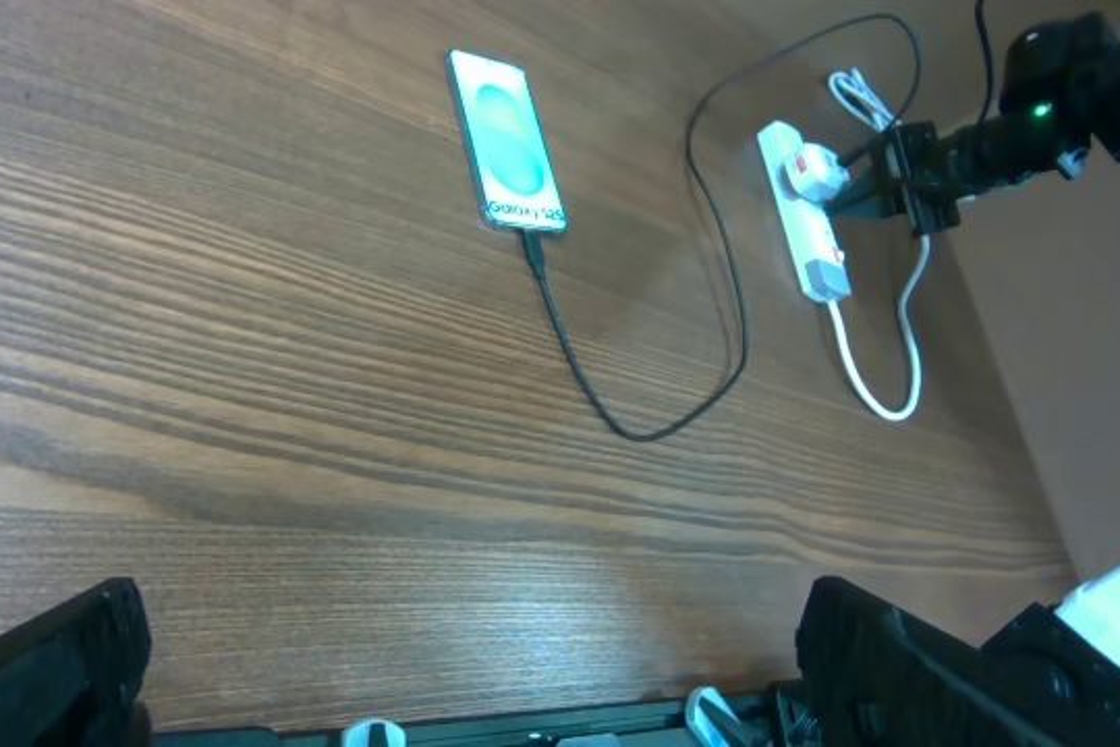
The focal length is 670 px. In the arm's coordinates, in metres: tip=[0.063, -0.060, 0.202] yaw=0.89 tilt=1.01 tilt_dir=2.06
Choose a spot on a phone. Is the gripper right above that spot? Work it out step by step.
Phone: pixel (498, 113)
Spot straight below the gripper: (179, 654)
Error right in the picture: about 0.147 m
Error up in the picture: about 0.366 m
Picture right, in the arm's axes = (cos(yaw), sin(yaw)) = (cos(0.89), sin(0.89)) = (0.629, 0.777)
Picture up, in the arm's axes = (-sin(yaw), cos(yaw)) = (-0.777, 0.629)
Move = error right * picture right + error up * picture up = 0.147 * (0.629, 0.777) + 0.366 * (-0.777, 0.629) = (-0.192, 0.344) m
New position = tip + move = (0.063, -0.060) + (-0.192, 0.344) = (-0.129, 0.284) m
Length of the move = sqrt((-0.192)^2 + 0.344^2) = 0.394 m
Lined up (within 0.02 m)? 0.394 >= 0.02, so no
